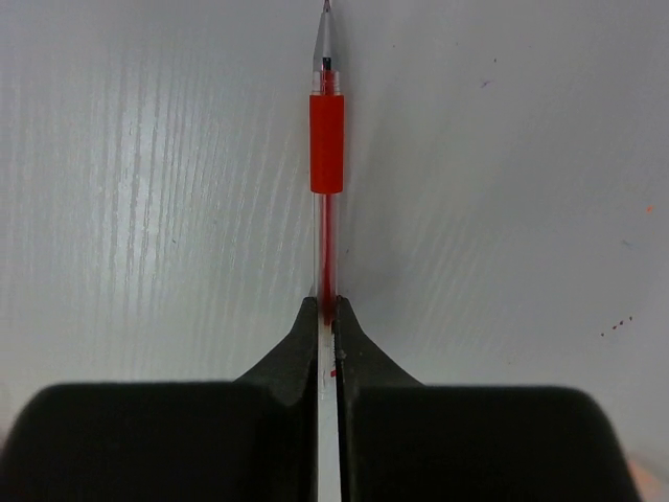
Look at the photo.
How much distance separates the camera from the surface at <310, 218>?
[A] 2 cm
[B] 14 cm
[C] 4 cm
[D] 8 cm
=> [B]
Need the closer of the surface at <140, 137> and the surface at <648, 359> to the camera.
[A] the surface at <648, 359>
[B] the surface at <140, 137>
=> [B]
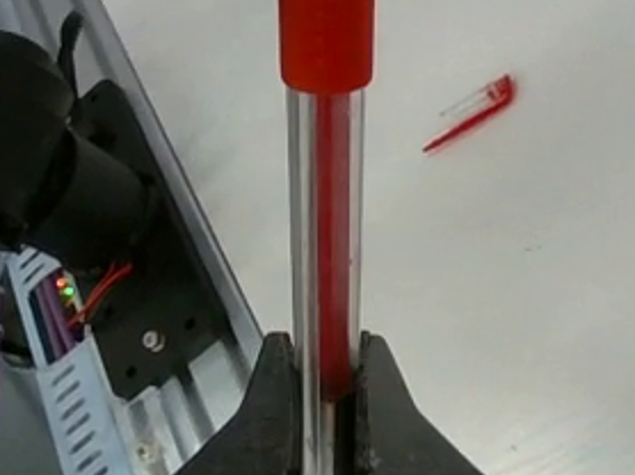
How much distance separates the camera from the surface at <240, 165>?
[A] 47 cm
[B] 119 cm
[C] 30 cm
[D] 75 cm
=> [A]
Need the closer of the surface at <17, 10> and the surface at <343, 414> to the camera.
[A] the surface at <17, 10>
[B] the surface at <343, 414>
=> [B]
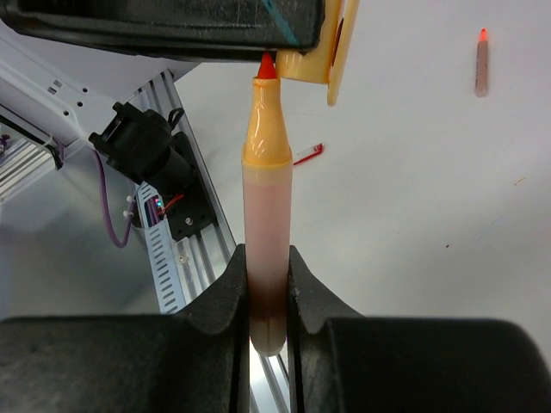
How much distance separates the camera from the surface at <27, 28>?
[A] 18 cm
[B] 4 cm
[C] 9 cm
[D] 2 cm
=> [C]
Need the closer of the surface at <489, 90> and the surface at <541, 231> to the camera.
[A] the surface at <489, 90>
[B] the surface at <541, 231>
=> [B]
